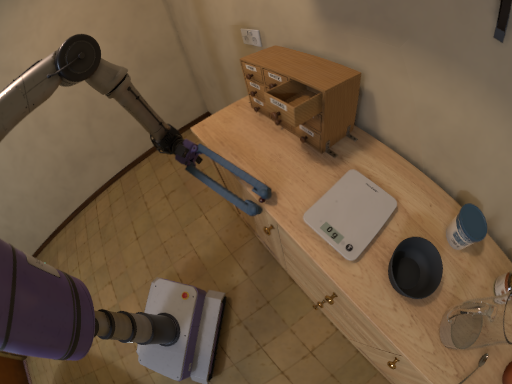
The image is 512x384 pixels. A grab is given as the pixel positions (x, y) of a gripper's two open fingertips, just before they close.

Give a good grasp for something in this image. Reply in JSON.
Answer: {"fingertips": [[479, 349], [483, 370]]}

